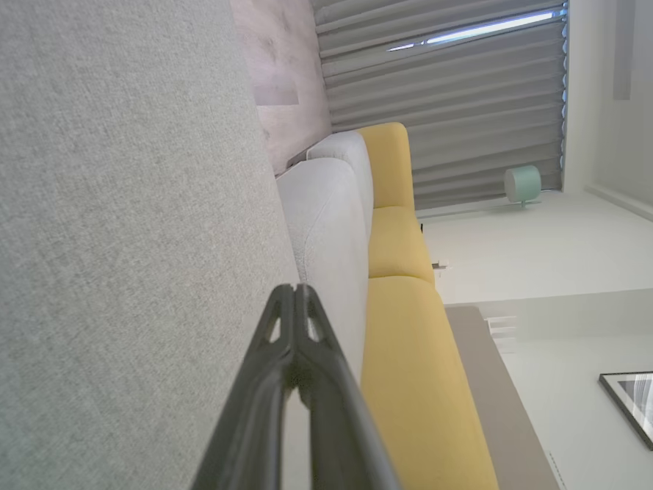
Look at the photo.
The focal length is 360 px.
Question: At what distance from the camera does the point at 5,122 appear in metres?
Answer: 0.11

Question: the depth at the point at 552,161 in metres?
Answer: 3.47

Question: camera to the point at 611,81 distance pls
Measure in metres.
Answer: 3.11

